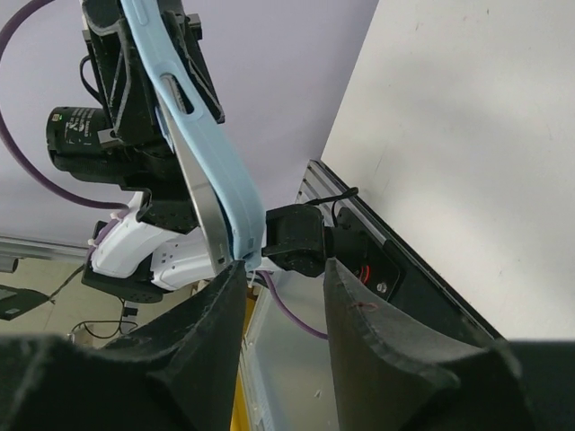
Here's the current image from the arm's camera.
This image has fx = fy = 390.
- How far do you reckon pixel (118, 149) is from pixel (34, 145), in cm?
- Approximately 48.0 cm.
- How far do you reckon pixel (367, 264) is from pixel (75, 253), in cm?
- Approximately 58.5 cm.
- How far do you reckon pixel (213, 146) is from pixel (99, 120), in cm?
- Approximately 23.3 cm.
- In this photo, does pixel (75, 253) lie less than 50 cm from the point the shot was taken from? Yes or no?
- no
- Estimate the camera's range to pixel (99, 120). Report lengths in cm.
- The camera is 31.3 cm from pixel (99, 120).
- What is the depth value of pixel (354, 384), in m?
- It's roughly 0.078 m from the lens.
